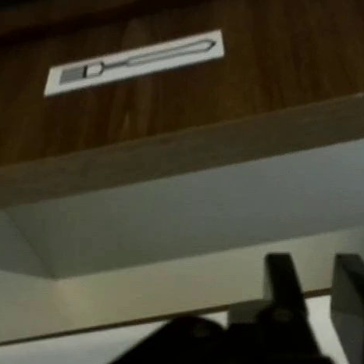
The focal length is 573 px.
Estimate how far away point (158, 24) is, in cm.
24.1
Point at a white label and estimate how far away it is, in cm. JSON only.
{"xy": [134, 63], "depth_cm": 22.6}
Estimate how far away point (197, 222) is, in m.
0.385
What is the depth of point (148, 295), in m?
0.425
